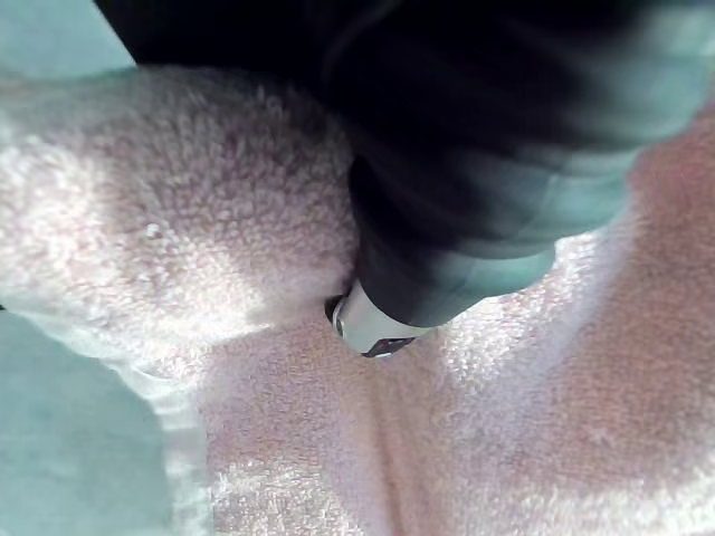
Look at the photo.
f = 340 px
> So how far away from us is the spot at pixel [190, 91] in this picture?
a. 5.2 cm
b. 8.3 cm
b
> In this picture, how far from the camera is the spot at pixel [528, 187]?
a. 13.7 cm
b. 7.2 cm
b
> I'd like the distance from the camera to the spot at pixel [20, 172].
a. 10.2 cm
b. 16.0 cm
a
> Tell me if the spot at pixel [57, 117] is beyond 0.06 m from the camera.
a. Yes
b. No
a
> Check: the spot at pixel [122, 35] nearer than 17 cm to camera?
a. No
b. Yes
b
